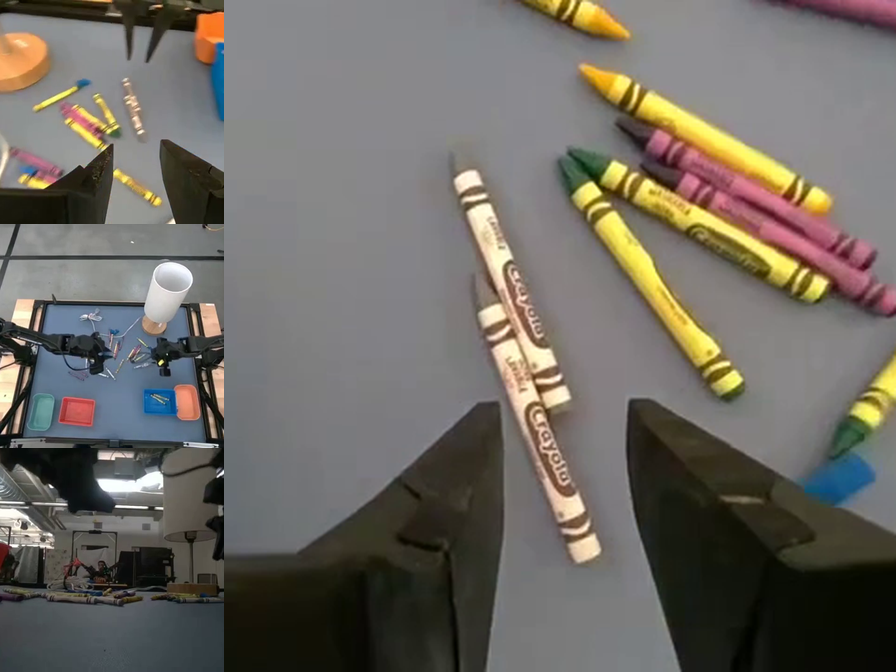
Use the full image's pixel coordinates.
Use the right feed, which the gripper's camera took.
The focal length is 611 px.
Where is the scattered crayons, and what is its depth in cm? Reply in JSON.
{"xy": [658, 281], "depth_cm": 18.4}
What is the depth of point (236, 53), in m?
0.202
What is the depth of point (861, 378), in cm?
18.7
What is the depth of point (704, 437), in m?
0.089
